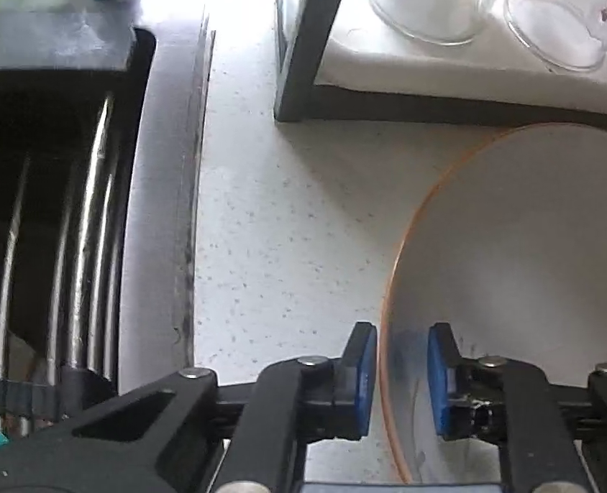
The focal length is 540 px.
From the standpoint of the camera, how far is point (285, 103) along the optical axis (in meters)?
0.193

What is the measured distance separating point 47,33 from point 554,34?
0.240 m

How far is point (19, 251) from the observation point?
247 millimetres

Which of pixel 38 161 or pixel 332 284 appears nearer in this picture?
pixel 332 284

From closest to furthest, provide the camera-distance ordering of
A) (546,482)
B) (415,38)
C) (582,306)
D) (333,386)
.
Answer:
1. (546,482)
2. (333,386)
3. (582,306)
4. (415,38)

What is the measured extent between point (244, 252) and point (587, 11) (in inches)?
8.58

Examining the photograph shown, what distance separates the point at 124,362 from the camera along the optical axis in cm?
16.9

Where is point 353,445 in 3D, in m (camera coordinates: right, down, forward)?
(0.014, 0.065, 0.168)

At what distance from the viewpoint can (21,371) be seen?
23.3cm

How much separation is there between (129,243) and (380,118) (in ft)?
0.354

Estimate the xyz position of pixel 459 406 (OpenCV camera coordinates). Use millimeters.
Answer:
(30, 32, 101)

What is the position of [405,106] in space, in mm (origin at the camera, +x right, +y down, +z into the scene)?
(40, -56, 207)

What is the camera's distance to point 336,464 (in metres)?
0.166

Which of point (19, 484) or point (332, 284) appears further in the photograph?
point (332, 284)

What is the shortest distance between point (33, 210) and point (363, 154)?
17.0 centimetres

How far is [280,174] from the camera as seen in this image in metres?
0.197

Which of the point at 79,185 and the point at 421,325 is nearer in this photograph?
the point at 421,325

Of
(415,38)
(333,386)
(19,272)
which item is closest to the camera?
(333,386)

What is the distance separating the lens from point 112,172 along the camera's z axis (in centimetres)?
19.7

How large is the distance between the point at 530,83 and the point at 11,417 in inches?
11.30

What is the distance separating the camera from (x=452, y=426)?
102mm

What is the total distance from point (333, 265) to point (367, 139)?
0.054m

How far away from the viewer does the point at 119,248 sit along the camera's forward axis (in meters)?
0.185
